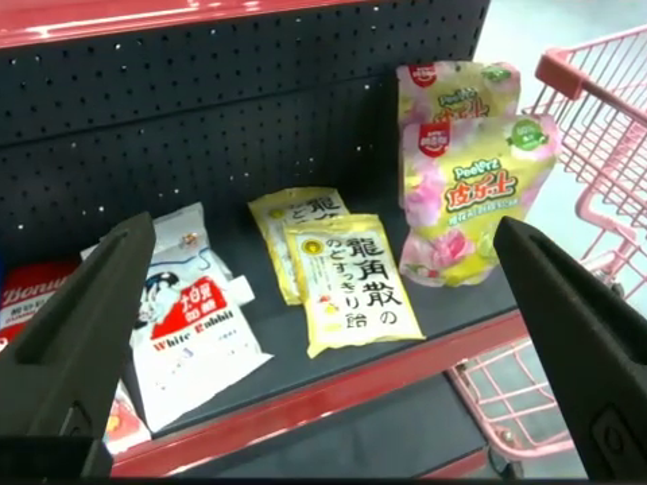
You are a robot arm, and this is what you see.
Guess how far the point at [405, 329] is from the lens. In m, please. roughly 0.506 m
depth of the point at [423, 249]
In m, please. roughly 0.526 m
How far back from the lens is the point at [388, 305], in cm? roughly 51.6 cm
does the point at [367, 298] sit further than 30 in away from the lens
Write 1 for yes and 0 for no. 0
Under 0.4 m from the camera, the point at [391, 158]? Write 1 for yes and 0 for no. 0
